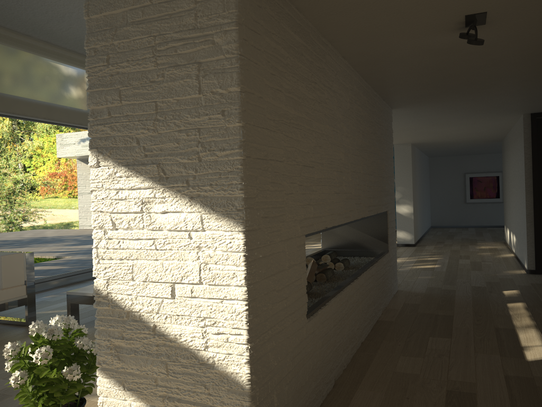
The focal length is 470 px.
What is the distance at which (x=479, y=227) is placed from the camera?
12.5m

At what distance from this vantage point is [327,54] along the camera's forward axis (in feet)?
8.94

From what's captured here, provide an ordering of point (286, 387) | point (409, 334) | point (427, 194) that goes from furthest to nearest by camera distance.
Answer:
point (427, 194), point (409, 334), point (286, 387)

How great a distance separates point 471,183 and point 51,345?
12.4m

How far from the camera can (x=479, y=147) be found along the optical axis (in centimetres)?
1019

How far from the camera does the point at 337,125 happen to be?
286 cm

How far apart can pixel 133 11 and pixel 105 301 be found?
1.14m

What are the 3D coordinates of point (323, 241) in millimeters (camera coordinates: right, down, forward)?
(547, 456, 4874)

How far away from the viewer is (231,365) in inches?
65.9

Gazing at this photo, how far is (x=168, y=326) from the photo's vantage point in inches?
69.8

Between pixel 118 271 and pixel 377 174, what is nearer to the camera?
pixel 118 271

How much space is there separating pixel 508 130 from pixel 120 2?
703cm

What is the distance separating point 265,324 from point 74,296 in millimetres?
2800

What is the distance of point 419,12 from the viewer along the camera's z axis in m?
2.32

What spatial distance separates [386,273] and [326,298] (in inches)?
75.4

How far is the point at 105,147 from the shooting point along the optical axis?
73.9 inches

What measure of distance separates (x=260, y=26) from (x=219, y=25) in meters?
0.21

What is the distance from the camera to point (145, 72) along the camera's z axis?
180cm

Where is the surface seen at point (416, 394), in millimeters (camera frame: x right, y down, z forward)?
(767, 1039, 2477)

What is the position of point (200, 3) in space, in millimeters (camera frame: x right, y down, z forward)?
(-252, -697, 1688)

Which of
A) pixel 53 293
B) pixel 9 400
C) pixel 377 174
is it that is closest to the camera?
pixel 9 400

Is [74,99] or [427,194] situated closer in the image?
[74,99]

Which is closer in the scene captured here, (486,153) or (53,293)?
(53,293)
